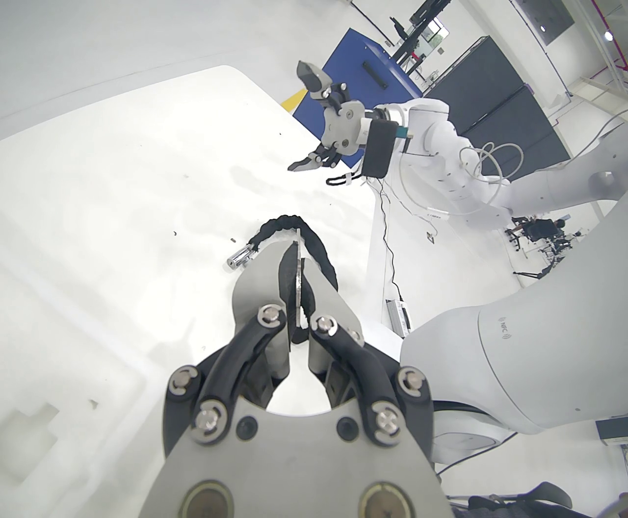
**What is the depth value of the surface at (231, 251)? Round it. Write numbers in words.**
Thirty-eight centimetres.

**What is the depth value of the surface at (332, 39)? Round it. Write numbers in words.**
Three hundred eighty-one centimetres.

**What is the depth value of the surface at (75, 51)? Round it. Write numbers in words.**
One hundred nine centimetres.

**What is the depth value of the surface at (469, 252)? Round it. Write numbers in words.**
Three hundred seventeen centimetres.

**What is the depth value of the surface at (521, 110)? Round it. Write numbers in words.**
Two hundred seventy centimetres.

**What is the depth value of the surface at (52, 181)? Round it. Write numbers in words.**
Twenty-seven centimetres.

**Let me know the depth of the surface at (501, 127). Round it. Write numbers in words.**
Two hundred ninety centimetres.

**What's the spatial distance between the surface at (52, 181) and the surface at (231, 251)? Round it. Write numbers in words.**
Twenty-four centimetres.

